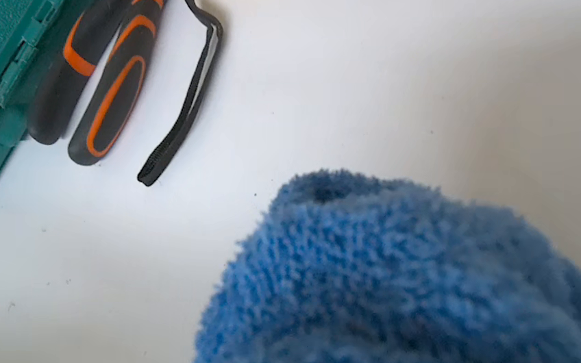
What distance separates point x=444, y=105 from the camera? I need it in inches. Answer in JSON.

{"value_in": 7.4}

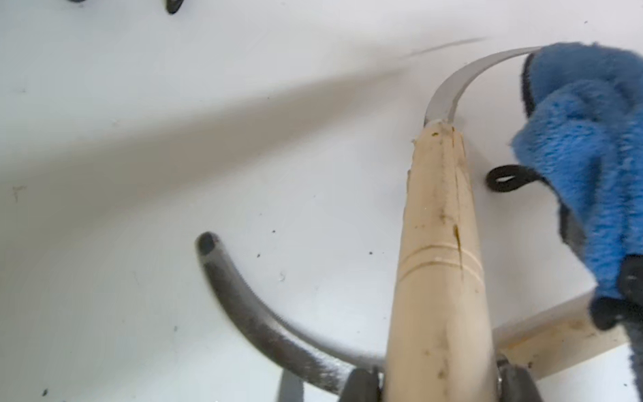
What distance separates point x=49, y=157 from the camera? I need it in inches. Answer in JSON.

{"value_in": 8.8}

